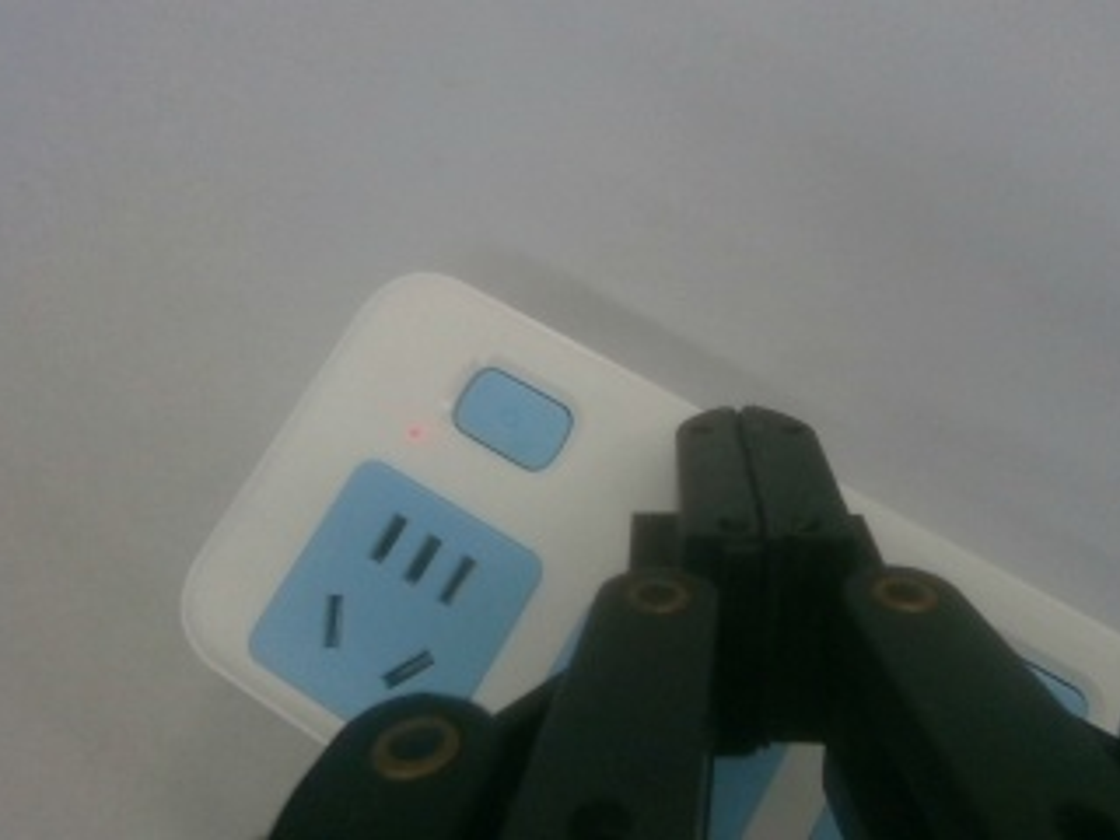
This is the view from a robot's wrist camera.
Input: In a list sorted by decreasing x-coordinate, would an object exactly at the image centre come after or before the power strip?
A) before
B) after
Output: A) before
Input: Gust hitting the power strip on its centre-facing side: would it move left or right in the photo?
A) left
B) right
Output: A) left
